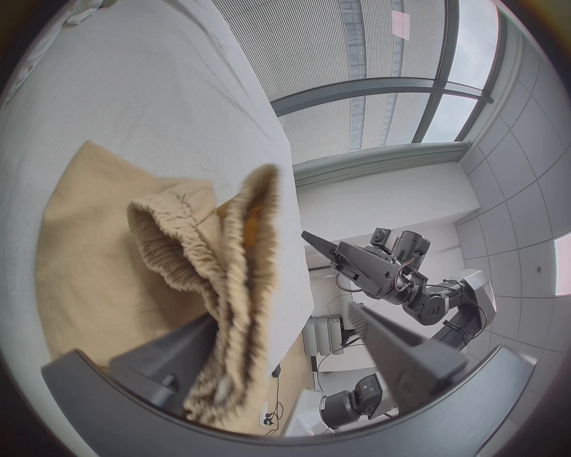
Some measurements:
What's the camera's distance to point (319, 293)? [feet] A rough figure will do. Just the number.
8

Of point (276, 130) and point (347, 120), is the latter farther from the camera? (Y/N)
Y

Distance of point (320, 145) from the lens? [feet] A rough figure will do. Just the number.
5

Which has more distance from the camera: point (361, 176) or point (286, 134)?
point (361, 176)

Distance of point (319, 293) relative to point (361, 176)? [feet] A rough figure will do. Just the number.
6

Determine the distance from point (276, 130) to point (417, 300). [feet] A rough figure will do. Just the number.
4

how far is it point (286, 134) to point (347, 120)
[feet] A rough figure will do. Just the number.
2

